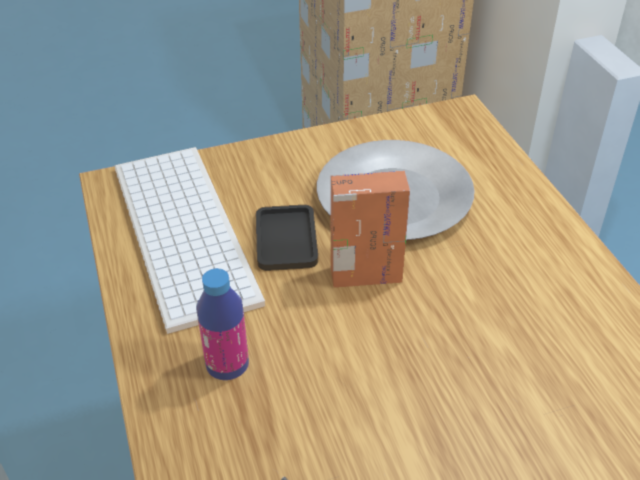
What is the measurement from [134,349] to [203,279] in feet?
0.601

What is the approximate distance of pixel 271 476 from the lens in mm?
879

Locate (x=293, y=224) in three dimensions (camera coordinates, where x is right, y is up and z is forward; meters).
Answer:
(-0.038, 0.022, 1.174)

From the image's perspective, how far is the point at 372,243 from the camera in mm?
1035

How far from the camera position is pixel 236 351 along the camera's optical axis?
94.6 cm

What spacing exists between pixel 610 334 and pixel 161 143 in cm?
211.5

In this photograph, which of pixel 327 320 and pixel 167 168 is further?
pixel 167 168

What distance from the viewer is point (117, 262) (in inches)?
44.28

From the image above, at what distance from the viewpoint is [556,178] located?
2150 millimetres

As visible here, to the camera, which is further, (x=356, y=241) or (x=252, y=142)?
(x=252, y=142)

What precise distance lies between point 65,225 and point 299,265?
1640mm

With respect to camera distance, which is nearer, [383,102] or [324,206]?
[324,206]

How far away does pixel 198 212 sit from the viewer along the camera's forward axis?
117.4cm

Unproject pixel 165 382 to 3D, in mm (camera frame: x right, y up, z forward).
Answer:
(-185, -171, 973)

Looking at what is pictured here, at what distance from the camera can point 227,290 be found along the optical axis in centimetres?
89.5

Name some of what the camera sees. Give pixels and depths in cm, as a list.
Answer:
- bottle [222, 327]: 91.0 cm
- keyboard [183, 234]: 114.0 cm

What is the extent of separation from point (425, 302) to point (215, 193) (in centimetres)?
36.1

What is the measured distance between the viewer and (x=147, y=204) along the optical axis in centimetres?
119.3
